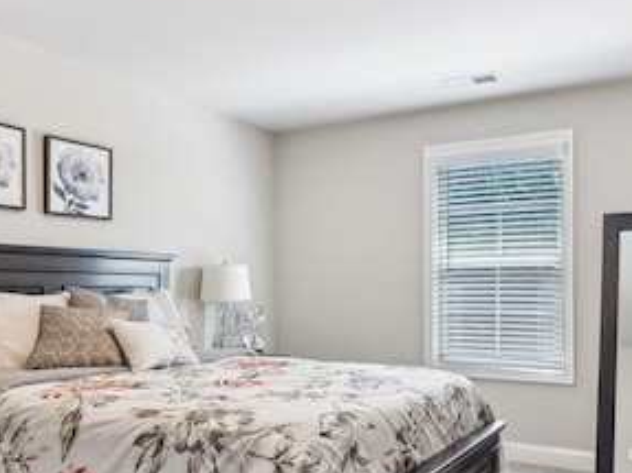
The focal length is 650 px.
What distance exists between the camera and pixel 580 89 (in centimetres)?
417

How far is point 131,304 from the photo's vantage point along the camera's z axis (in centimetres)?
347

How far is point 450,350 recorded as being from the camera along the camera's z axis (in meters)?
4.57

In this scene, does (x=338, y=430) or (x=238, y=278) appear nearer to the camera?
(x=338, y=430)

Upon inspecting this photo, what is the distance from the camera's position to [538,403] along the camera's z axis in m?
4.18

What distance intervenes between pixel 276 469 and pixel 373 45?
8.24ft

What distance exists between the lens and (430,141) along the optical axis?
4.70 metres

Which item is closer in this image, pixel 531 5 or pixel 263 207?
pixel 531 5

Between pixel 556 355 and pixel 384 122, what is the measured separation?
81.8 inches

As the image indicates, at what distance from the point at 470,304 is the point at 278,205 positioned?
177 centimetres

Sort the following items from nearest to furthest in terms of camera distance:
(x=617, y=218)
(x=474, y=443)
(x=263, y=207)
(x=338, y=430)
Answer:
(x=338, y=430) → (x=474, y=443) → (x=617, y=218) → (x=263, y=207)

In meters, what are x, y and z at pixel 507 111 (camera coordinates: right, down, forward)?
(1.30, -0.83, 4.43)

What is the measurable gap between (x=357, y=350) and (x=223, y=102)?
2.05 meters

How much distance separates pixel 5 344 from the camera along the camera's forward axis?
2.87 m

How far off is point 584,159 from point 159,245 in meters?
2.78

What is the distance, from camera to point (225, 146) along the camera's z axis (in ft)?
16.1

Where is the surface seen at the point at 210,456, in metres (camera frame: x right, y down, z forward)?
(-0.29, 0.61, 1.75)

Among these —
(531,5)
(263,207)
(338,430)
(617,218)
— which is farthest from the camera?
(263,207)

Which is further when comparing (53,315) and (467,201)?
(467,201)

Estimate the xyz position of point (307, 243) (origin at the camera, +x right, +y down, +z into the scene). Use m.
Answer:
(-0.06, 0.07, 5.19)

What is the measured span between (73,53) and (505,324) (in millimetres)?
3134

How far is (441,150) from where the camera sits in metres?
4.64

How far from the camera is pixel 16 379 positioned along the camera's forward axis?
8.22 ft
